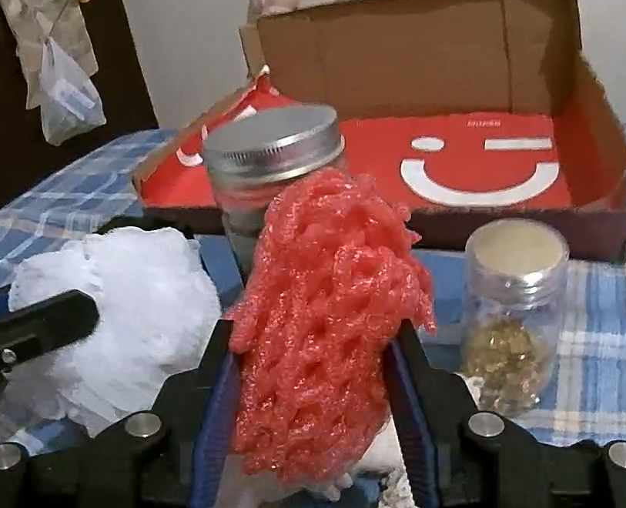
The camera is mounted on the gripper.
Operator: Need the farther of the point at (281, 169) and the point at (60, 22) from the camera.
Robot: point at (60, 22)
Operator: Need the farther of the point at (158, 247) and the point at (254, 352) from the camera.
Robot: point at (158, 247)
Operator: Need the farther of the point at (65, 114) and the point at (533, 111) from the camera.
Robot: point at (65, 114)
